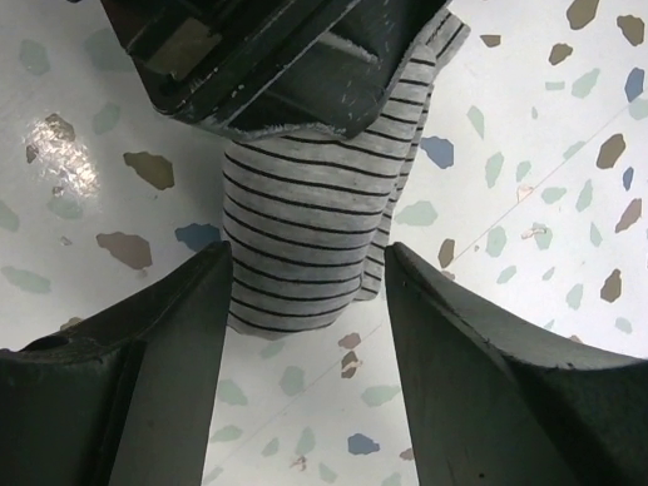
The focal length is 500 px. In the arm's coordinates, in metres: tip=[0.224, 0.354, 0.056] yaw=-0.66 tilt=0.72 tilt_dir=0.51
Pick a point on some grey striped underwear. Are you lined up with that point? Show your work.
Grey striped underwear: pixel (310, 197)
Spot straight below the gripper: (304, 250)
Gap right in the image ≈ 0.001 m
Gap up in the image ≈ 0.017 m
Image right, in the arm's axes = (cos(yaw), sin(yaw)) = (cos(-0.66), sin(-0.66)) = (0.790, -0.613)
Image up, in the arm's axes = (-sin(yaw), cos(yaw)) = (0.613, 0.790)
Move = gap right × image right + gap up × image up = 0.001 × (0.790, -0.613) + 0.017 × (0.613, 0.790) = (0.011, 0.013) m
New position = tip + move = (0.224, 0.354) + (0.011, 0.013) = (0.235, 0.367) m
Distance to move = √(0.011² + 0.013²) = 0.017 m
Lined up (within 0.02 m)? 0.017 < 0.02, so yes
